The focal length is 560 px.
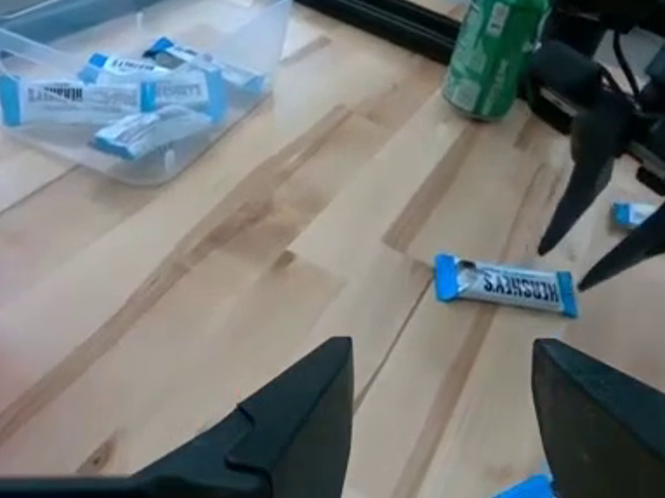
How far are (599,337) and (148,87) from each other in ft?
1.122

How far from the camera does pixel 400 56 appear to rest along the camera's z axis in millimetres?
560

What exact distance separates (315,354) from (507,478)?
0.209m

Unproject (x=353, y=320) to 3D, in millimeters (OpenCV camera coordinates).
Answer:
(12, 40, 318)

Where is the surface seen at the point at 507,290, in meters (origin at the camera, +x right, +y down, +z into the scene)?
(0.110, 0.026, 0.343)

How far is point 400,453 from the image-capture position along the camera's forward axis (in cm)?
26.4

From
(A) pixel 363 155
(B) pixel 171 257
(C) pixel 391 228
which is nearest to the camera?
(B) pixel 171 257

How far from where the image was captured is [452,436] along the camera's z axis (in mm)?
274

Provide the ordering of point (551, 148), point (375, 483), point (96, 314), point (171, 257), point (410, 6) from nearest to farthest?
1. point (375, 483)
2. point (96, 314)
3. point (171, 257)
4. point (551, 148)
5. point (410, 6)

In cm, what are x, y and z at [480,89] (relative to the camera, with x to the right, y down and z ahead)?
(12.7, -13.7, 47.5)

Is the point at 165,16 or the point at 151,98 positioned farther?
the point at 165,16

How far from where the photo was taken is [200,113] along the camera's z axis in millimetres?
404

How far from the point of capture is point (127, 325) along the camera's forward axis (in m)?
0.294

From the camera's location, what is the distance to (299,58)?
0.524 meters

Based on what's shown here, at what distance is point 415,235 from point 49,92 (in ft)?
0.812

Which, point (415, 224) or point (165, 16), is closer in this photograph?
point (415, 224)

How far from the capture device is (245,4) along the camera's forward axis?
1.892 feet

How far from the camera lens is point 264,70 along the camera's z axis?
0.454m

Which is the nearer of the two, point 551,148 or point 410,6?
point 551,148

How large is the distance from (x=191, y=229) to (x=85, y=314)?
8.0 centimetres

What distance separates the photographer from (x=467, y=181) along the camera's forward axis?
0.430 meters

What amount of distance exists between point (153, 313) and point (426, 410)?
5.88 inches

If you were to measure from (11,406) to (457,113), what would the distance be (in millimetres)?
400
